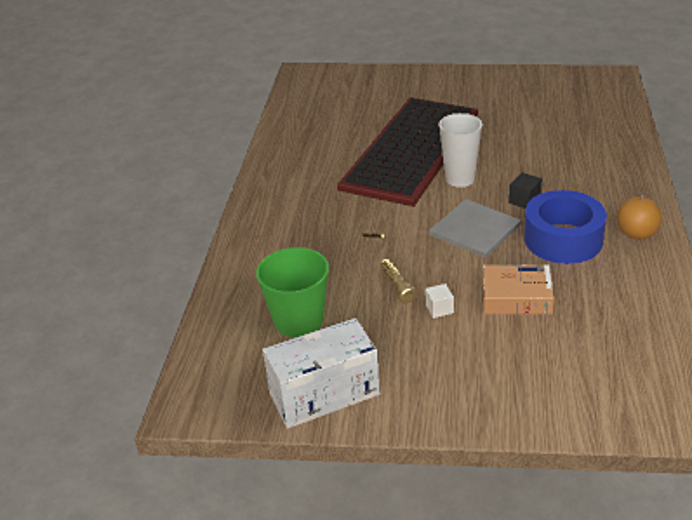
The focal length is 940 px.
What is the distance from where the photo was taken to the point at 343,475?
1866 millimetres

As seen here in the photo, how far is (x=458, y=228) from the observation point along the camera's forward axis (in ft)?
4.455

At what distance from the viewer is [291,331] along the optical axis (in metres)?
1.204

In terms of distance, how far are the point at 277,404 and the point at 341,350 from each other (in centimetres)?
10.2

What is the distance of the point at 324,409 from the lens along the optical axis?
3.604ft

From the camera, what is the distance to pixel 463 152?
55.45 inches

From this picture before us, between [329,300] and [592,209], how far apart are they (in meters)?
0.392

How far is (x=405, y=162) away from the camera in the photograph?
1490mm

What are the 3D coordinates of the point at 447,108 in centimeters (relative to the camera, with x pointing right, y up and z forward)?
(17.7, 26.4, 161.9)

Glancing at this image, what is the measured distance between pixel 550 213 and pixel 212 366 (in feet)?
1.735

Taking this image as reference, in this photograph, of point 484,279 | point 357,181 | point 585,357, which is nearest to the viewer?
point 585,357

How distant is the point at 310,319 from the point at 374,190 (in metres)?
0.317

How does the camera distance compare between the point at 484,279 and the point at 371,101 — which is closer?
the point at 484,279

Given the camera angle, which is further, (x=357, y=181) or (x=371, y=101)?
(x=371, y=101)

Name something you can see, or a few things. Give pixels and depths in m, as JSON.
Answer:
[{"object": "block", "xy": [524, 190], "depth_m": 1.381}, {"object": "tile", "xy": [475, 228], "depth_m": 1.355}, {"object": "box", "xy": [517, 289], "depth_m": 1.214}]

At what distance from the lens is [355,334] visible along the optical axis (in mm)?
1099

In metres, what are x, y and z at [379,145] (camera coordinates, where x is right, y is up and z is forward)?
(0.056, 0.189, 1.537)

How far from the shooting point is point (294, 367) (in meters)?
1.064
